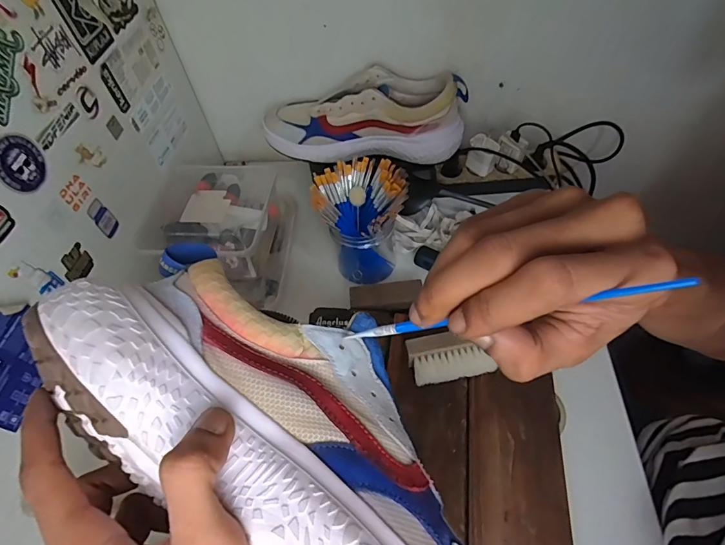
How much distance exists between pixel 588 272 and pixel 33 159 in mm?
469

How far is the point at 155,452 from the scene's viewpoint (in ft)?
0.572

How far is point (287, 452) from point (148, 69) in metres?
0.570

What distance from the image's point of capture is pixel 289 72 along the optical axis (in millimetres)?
679

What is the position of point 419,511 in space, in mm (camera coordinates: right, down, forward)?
(27, 111, 187)

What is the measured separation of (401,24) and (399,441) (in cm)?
58.1

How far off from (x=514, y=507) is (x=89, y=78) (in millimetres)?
621

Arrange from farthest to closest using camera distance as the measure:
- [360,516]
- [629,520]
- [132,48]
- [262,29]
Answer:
[262,29]
[132,48]
[629,520]
[360,516]

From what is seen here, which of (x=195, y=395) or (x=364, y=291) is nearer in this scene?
(x=195, y=395)

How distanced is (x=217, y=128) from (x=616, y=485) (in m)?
0.806

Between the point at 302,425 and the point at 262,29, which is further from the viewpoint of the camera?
the point at 262,29

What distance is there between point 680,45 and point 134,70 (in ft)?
2.718

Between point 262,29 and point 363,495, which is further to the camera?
point 262,29

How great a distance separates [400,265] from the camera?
1.942ft

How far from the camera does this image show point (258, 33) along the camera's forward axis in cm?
62.7

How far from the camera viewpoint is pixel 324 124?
578 mm

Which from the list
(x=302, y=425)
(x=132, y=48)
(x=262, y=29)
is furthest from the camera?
(x=262, y=29)

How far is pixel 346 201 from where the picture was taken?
0.527 m

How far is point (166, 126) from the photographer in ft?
1.930

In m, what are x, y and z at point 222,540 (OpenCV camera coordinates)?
(-0.053, 0.101, 0.151)

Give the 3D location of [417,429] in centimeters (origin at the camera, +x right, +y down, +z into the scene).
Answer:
(5.6, 16.1, 41.1)

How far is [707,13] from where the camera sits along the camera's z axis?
23.59 inches

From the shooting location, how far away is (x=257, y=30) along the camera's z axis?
0.624 meters
